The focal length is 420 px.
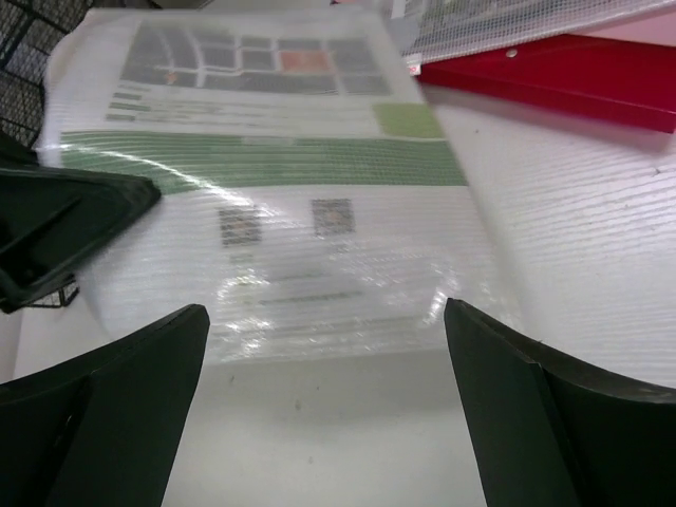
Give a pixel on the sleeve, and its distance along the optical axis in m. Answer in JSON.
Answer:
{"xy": [275, 201], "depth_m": 0.210}

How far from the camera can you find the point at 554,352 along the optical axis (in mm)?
94

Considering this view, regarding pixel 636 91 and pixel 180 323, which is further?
pixel 636 91

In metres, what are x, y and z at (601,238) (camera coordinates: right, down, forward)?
(0.170, -0.012, 0.269)

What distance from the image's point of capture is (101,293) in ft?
0.686

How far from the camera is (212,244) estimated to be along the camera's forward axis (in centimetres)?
20.6

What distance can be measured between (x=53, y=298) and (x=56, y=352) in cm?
9.4

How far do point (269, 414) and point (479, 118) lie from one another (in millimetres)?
318

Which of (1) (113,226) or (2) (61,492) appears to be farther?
(1) (113,226)

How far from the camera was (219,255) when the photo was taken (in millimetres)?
206

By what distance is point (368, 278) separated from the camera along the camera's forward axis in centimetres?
21.6

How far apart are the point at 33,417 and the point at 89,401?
0.047ft

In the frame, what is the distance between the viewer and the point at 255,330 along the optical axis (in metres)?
0.209

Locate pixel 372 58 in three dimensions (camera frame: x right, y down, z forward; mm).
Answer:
(24, -149, 313)

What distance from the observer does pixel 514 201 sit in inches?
11.96

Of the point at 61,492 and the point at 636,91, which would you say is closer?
the point at 61,492

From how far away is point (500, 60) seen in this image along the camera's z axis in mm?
293

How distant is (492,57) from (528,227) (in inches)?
4.90
